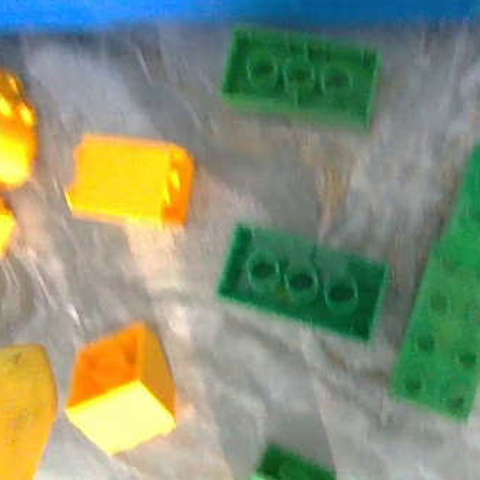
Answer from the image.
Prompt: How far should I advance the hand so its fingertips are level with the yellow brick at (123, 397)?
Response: around 8.5 cm

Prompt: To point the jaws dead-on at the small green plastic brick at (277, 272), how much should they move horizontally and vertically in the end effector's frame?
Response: left by 1.6 cm, then down by 6.3 cm

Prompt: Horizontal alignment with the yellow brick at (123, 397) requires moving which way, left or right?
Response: left

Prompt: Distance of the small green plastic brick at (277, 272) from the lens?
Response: around 22.1 cm

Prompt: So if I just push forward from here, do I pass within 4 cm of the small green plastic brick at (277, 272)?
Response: no

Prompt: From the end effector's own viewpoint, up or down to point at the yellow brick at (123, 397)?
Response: down

